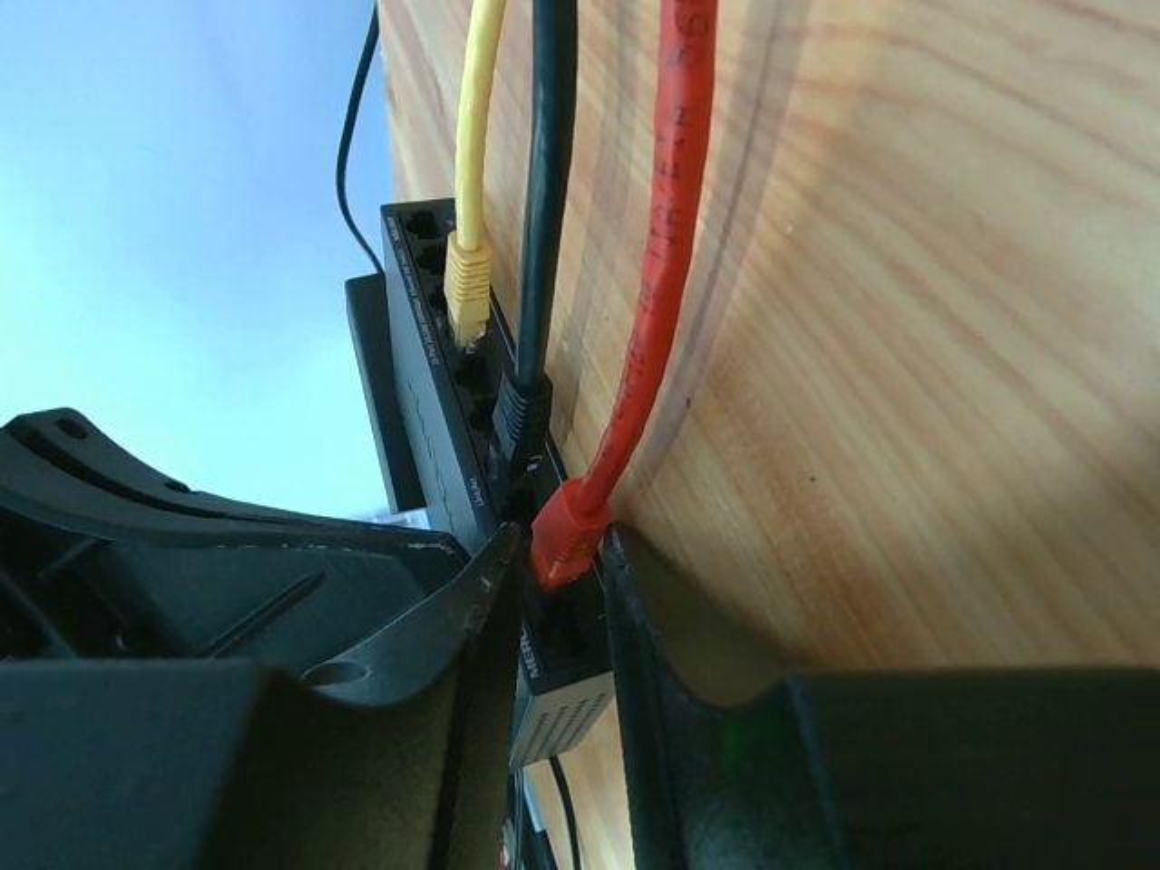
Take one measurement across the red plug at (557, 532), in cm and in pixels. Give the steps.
Actual size ≈ 1.5 cm
Edges: (537, 517), (593, 560)
Size in pixels = sqrt((593 - 537)^2 + (560 - 517)^2) = 71 px
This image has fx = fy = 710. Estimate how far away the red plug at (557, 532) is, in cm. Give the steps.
Depth = focal length * actual size / size in pixels = 710 * 1.5 / 71 = 15.0 cm
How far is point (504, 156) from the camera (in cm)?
17.1
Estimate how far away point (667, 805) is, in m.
0.062
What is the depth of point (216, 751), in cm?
3.2
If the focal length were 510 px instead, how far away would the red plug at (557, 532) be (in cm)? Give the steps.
Depth = focal length * actual size / size in pixels = 510 * 1.5 / 71 = 10.8 cm
